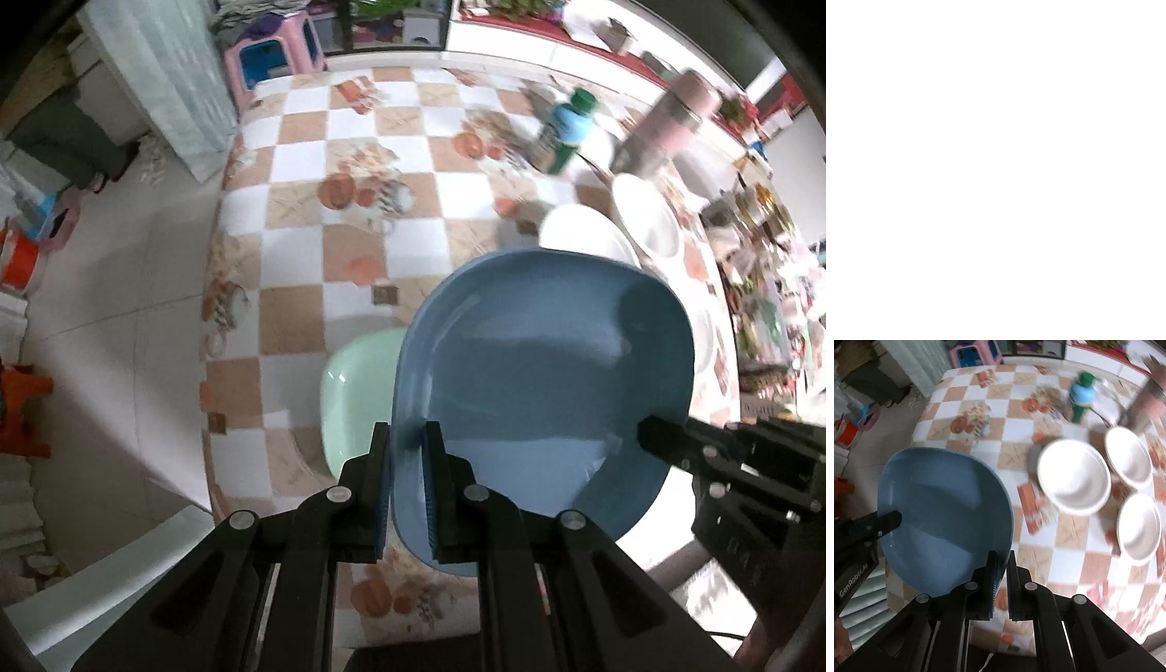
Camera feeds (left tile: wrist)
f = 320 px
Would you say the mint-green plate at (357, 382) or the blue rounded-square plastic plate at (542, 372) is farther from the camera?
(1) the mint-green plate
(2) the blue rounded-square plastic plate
1
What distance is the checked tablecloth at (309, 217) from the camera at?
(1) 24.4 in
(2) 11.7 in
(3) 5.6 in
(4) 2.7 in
2
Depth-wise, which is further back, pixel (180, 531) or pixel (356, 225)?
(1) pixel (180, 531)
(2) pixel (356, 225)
1
